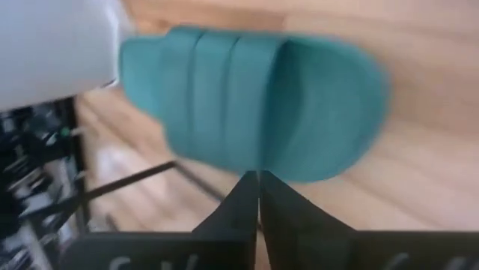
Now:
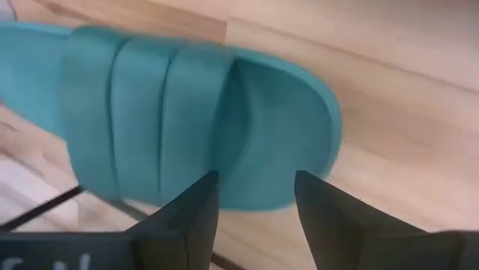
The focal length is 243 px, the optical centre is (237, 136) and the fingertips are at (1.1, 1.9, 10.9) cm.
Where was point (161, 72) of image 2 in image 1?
[226, 54]
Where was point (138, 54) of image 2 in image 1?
[210, 42]
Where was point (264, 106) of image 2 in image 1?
[315, 83]
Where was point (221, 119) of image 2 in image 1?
[277, 96]
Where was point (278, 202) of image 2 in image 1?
[321, 175]
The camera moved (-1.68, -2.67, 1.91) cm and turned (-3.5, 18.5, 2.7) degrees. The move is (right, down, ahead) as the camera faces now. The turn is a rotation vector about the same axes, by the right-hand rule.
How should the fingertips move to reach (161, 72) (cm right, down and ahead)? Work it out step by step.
Same point in image 1: (226, 54)
Lens distortion: small
Corrected for the turn = (226, 54) rotated by (3.5, -18.5, -2.7) degrees = (137, 33)
Shift in y = 33 - 72 = -39 px
Pixels from centre = 33 - 136 = -103 px
Depth = (focal length × move down - pixels from centre × move ahead) / shift = (243 × (-2.67) - (-103) × 1.91) / (-39) = (-648.81 - (-196.73)) / (-39) = -452.08 / (-39) = 11.6 cm
Right of the camera = (x - centre x) × depth / focal length = (161 - 237) × 11.6 / 243 = -3.6 cm
Down from the camera = (y - centre y) × depth / focal length = (72 - 136) × 11.6 / 243 = -3.1 cm
Offset = (right, down, depth) - fingertips = (-3.6, -3.1, 11.6) - (1.1, 1.9, 10.9) = (-4.7, -5.0, 0.7) cm
Would closing now pinch that exact spot? no
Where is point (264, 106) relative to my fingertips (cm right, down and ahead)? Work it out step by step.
Same point in image 1: (315, 83)
Lens distortion: small
Corrected for the turn = (315, 83) rotated by (3.5, -18.5, -2.7) degrees = (232, 68)
Shift in y = 68 - 106 = -38 px
Pixels from centre = 68 - 136 = -68 px
Depth = (focal length × move down - pixels from centre × move ahead) / shift = (243 × (-2.67) - (-68) × 1.91) / (-38) = (-648.81 - (-129.88)) / (-38) = -518.93 / (-38) = 13.7 cm
Right of the camera = (x - centre x) × depth / focal length = (264 - 237) × 13.7 / 243 = 1.5 cm
Down from the camera = (y - centre y) × depth / focal length = (106 - 136) × 13.7 / 243 = -1.7 cm
Offset = (right, down, depth) - fingertips = (1.5, -1.7, 13.7) - (1.1, 1.9, 10.9) = (0.4, -3.6, 2.8) cm
Would closing now pinch that exact spot? no
